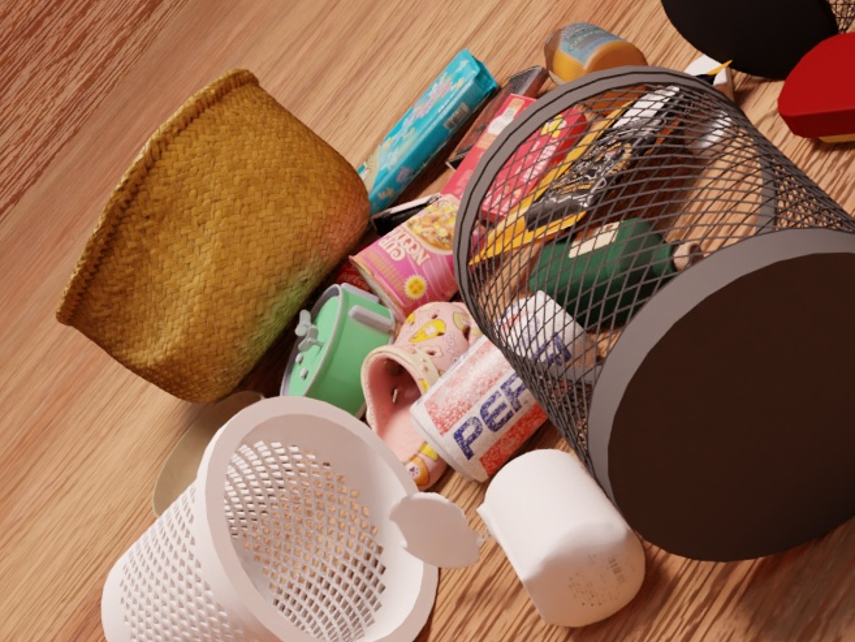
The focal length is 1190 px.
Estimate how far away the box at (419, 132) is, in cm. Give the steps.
Endpoints: (486, 66), (368, 200)
Physical span: about 19.6 cm
Apparent span = sqrt((486 - 368)^2 + (200 - 66)^2) = 179 px
Distance from the camera = focal length * physical span / apparent span = 1190 * 19.6 / 179 = 130.3 cm
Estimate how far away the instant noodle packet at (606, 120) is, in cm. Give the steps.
Endpoints: (470, 263), (730, 61)
Physical span: about 27.5 cm
Apparent span = sqrt((730 - 470)^2 + (263 - 61)^2) = 329 px
Distance from the camera = focal length * physical span / apparent span = 1190 * 27.5 / 329 = 99.5 cm
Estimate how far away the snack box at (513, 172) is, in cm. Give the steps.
Endpoints: (579, 110), (486, 223)
Physical span: about 13.9 cm
Apparent span = sqrt((579 - 486)^2 + (223 - 110)^2) = 146 px
Distance from the camera = focal length * physical span / apparent span = 1190 * 13.9 / 146 = 113.3 cm
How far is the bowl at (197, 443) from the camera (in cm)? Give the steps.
Endpoints: (254, 391), (152, 512)
Physical span: about 15.0 cm
Apparent span = sqrt((254 - 152)^2 + (512 - 391)^2) = 158 px
Distance from the camera = focal length * physical span / apparent span = 1190 * 15.0 / 158 = 113.0 cm
